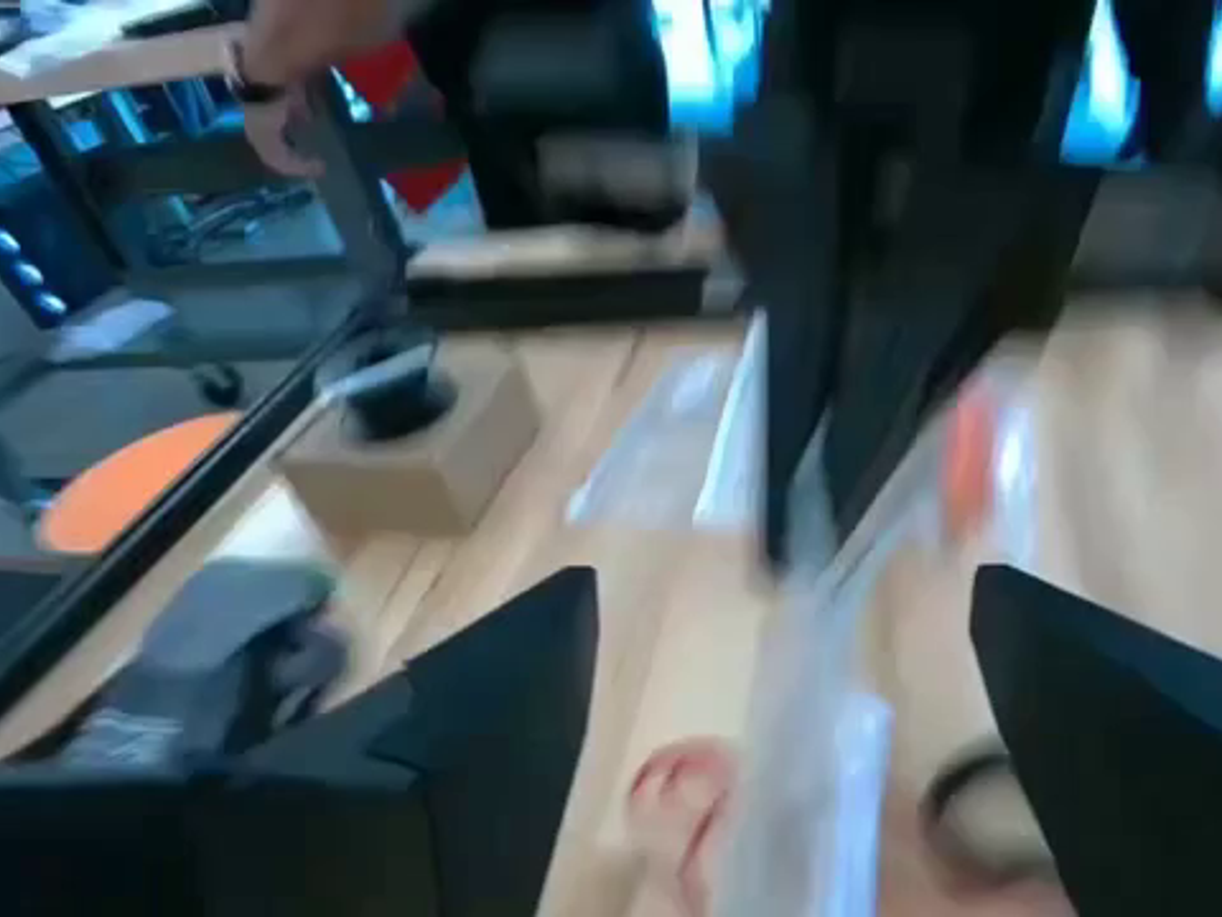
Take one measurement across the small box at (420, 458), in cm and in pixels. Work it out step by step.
Actual size ≈ 13.8 cm
Edge pixels: (314, 516), (531, 398)
Apparent size = sqrt((531 - 314)^2 + (516 - 398)^2) = 247 px
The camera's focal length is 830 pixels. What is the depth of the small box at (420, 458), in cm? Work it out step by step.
Depth = focal length * actual size / apparent size = 830 * 13.8 / 247 = 46.4 cm
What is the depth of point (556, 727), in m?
0.086
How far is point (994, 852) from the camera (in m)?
0.272
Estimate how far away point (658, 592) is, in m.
0.392
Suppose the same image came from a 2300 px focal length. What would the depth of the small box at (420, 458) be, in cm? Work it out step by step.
Depth = focal length * actual size / apparent size = 2300 * 13.8 / 247 = 128.5 cm
